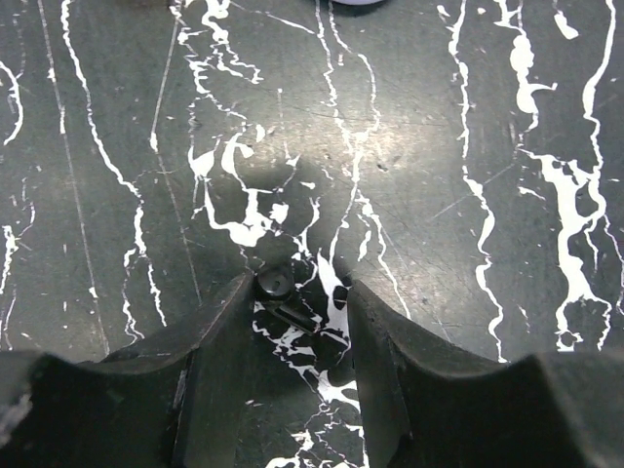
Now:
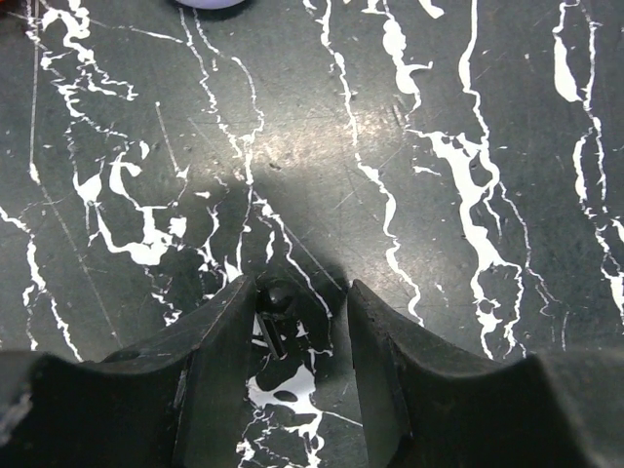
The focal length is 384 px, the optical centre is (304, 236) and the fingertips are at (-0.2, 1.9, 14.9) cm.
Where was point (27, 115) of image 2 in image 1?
[157, 86]
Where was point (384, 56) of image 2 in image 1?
[509, 71]
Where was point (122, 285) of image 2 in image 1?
[216, 261]
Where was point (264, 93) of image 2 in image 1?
[384, 93]
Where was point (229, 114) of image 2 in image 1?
[347, 110]
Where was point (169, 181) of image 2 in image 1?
[278, 167]
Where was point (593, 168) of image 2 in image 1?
out of view
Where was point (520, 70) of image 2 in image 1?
out of view
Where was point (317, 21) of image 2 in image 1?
[447, 29]
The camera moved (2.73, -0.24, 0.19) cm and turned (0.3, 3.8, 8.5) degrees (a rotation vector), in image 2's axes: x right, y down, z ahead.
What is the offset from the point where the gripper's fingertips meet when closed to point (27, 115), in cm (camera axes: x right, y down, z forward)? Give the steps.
In image 1: (157, 86)
Lens distortion: small
Corrected for the turn = (157, 86) rotated by (-0.3, -3.8, -8.5) degrees = (106, 110)
Disparity in x = 106 − 27 = 79 px
Pixels from centre = 106 − 304 = -198 px
Depth = (focal length × move right − pixels from centre × move ahead) ÷ disparity = (384 × 2.73 − (-198) × 0.19) ÷ 79 = (1048.32 − (-37.62)) ÷ 79 = 1085.94 ÷ 79 = 13.7 cm
Right of the camera ≈ -10.0 cm
Down from the camera ≈ -4.4 cm
Offset = (right, down, depth) − fingertips = (-10.0, -4.4, 13.7) − (-0.2, 1.9, 14.9) = (-9.8, -6.3, -1.2) cm
If I closed now, would that point be between the fingertips? no
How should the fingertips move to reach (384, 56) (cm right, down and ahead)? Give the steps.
In image 1: (509, 71)
Lens distortion: small
Corrected for the turn = (509, 71) rotated by (-0.3, -3.8, -8.5) degrees = (452, 53)
Disparity in x = 452 − 384 = 68 px
Pixels from centre = 452 − 304 = 148 px
Depth = (focal length × move right − pixels from centre × move ahead) ÷ disparity = (384 × 2.73 − 148 × 0.19) ÷ 68 = (1048.32 − 28.12) ÷ 68 = 1020.2 ÷ 68 = 15.0 cm
Right of the camera = (x − centre x) × depth ÷ focal length = (384 − 304) × 15.0 ÷ 384 = 3.1 cm
Down from the camera = (y − centre y) × depth ÷ focal length = (56 − 236) × 15.0 ÷ 384 = -7.0 cm
Offset = (right, down, depth) − fingertips = (3.1, -7.0, 15.0) − (-0.2, 1.9, 14.9) = (3.3, -8.9, 0.1) cm
If I closed now, would that point be between the fingertips? no
